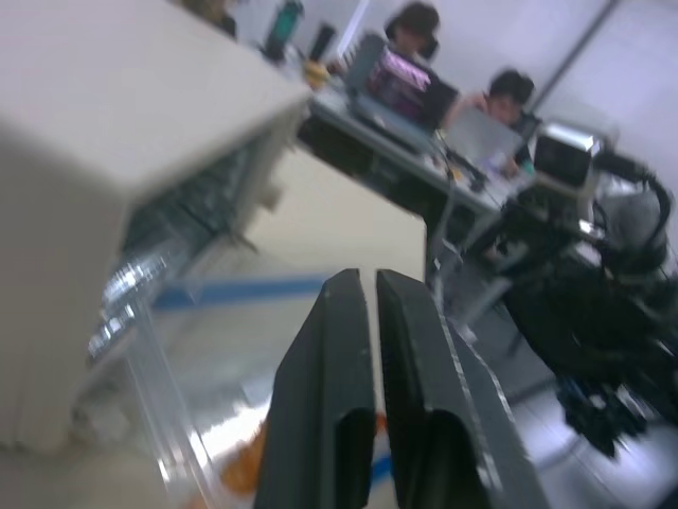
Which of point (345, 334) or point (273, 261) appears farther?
point (273, 261)

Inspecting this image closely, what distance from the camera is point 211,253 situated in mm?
387

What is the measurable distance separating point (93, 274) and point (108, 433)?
13.0cm

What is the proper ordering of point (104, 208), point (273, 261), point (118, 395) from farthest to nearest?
point (273, 261), point (118, 395), point (104, 208)

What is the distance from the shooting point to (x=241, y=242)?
1.448 feet

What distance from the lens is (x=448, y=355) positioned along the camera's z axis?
6.6 centimetres

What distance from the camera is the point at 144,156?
152 millimetres

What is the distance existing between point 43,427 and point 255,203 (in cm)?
26.7

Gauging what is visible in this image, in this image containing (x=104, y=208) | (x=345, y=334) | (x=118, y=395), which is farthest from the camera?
(x=118, y=395)

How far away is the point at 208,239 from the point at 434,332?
0.343m

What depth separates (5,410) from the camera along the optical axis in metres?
0.210

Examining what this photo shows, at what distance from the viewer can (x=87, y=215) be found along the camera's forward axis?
0.149 metres

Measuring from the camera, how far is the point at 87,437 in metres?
0.236

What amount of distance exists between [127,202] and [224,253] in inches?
10.69

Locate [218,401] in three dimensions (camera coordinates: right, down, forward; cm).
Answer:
(-8.5, 10.2, 29.0)

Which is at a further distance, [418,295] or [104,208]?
[104,208]

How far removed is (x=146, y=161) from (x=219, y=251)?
0.860 ft

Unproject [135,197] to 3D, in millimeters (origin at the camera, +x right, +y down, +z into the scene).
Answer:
(-73, -21, 148)

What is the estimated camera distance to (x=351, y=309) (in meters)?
0.075

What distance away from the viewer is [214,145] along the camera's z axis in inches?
7.51

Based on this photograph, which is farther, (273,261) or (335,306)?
(273,261)

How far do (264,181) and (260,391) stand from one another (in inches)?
7.86

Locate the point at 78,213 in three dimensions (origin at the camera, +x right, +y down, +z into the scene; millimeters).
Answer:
(-94, -16, 149)
